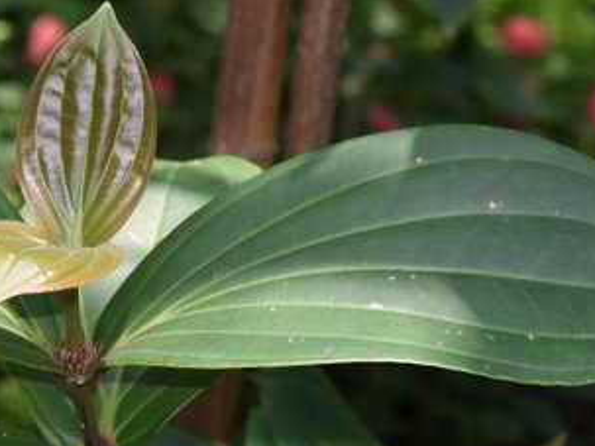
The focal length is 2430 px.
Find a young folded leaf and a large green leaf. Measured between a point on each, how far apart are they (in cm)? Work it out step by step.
Young folded leaf: at (87, 134), depth ≈ 75.1 cm
Large green leaf: at (421, 268), depth ≈ 73.4 cm
Gap across the image ≈ 10.9 cm
Depth gap = 75.1 - 73.4 = 1.7 cm
Distance = sqrt(gap across the image^2 + depth gap^2) = sqrt(10.9^2 + 1.7^2) = 11.0 cm
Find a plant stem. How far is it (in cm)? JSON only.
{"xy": [83, 384], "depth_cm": 76.6}
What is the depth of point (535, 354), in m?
0.709
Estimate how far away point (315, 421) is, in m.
0.943
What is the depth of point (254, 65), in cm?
94.8
